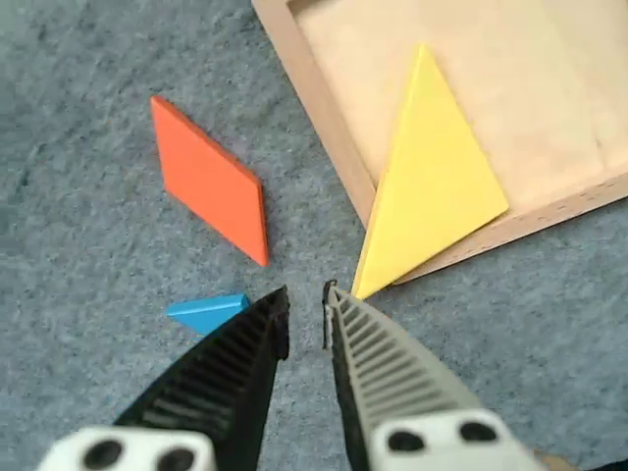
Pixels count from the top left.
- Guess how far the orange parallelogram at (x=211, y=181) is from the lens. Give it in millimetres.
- About 163 millimetres from the camera.
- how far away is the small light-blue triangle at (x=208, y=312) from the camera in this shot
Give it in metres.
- It's 0.185 metres away.
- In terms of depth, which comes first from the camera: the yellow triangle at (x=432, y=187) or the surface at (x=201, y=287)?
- That would be the yellow triangle at (x=432, y=187).
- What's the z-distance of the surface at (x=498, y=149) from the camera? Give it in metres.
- 0.163 metres, roughly.
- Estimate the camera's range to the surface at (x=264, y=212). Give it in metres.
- I'd say 0.177 metres.
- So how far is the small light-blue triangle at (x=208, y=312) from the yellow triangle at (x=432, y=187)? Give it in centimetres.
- 10.3 centimetres
